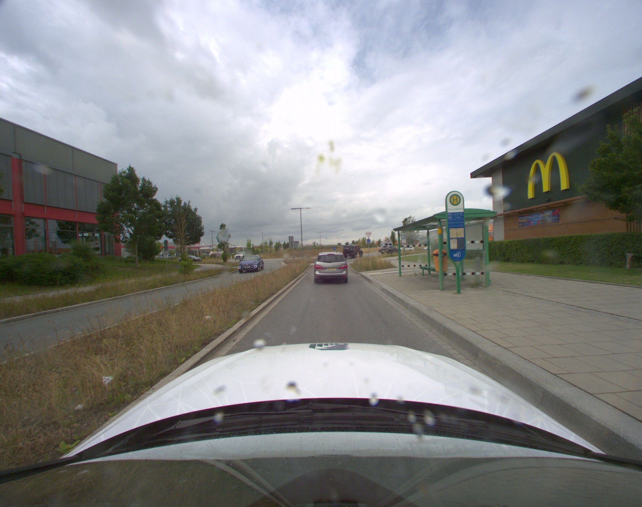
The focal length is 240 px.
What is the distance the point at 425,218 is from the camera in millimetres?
8195

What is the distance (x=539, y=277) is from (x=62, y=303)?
17078 mm

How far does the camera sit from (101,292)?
34.2ft

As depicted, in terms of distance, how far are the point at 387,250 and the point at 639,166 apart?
3054 cm

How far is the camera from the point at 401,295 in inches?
285

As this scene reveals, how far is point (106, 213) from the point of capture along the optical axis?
69.3 feet

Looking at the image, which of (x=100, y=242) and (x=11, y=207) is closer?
(x=11, y=207)

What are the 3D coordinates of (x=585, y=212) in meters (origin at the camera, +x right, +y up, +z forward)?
(17.70, 2.70, 16.37)

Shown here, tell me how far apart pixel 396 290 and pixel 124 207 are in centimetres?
2549

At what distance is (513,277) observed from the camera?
9.01 metres

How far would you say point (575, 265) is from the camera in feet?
36.1

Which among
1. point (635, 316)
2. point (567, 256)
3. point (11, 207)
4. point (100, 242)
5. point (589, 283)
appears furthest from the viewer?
point (100, 242)

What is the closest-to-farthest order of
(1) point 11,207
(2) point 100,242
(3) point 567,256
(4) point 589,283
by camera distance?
(4) point 589,283 → (3) point 567,256 → (1) point 11,207 → (2) point 100,242

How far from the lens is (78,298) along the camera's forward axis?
9.42 metres

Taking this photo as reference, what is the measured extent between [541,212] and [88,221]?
4192 centimetres

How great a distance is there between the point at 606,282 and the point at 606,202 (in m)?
3.98

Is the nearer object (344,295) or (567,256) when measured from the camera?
(344,295)

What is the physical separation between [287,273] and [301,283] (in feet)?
3.56

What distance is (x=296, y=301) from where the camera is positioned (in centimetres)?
780

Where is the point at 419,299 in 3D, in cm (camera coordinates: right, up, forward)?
(258, -128, 660)

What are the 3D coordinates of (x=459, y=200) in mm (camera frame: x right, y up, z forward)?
(3900, 1469, 6969)

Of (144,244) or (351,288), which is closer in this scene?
(351,288)

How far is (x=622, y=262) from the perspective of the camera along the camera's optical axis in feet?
30.4
